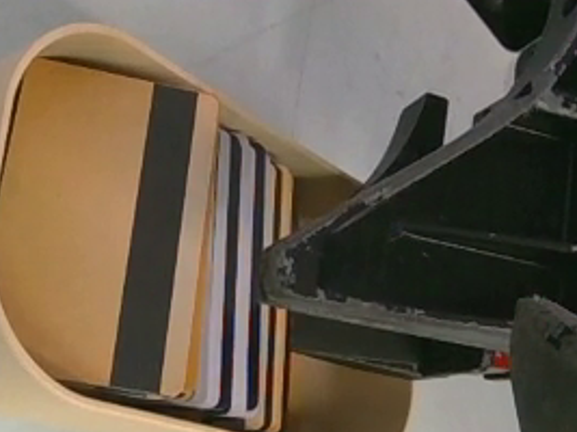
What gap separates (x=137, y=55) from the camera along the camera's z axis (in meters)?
0.256

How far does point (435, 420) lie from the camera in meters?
0.436

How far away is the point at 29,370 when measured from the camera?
207mm

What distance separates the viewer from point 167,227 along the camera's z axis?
252 mm

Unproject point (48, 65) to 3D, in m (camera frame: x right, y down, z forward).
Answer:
(-0.065, -0.040, 0.248)

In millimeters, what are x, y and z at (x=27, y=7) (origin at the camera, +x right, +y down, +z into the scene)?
(-81, -64, 283)

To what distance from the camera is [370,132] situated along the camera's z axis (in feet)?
1.447

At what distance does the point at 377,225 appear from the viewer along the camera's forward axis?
0.737ft

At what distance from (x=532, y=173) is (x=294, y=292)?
0.227ft

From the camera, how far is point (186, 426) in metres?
0.246

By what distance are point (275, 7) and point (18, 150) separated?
0.601 ft

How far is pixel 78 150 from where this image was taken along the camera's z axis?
247 mm

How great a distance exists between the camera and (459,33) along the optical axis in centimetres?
54.6

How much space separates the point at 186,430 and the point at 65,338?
43 millimetres

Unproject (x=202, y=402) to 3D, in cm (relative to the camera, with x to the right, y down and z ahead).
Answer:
(-2.4, 5.2, 25.9)

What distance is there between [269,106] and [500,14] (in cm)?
10.2

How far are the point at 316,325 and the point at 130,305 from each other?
7.9 cm
